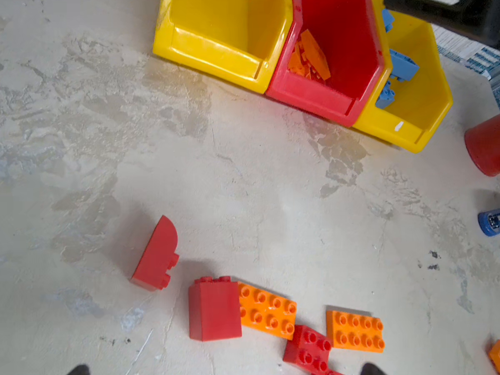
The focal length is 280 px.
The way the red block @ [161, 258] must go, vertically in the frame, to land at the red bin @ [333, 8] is up.
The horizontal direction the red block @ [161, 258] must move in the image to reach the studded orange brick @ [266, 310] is right.
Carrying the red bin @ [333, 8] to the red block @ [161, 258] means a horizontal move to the left in the frame.
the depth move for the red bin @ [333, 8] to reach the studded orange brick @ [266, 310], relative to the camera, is closer
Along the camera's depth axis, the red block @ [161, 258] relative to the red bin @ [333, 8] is closer.
